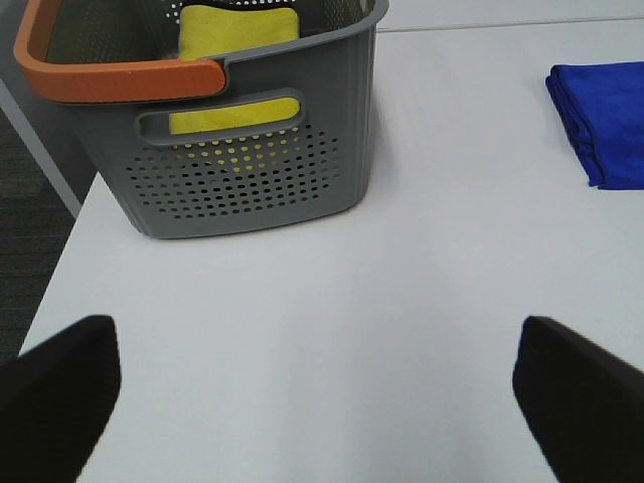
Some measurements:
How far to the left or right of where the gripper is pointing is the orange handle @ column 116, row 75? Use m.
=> 0.123 left
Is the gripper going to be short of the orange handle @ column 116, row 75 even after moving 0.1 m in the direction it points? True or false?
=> true
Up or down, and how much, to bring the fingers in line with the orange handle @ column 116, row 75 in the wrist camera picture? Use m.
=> 0.046 up
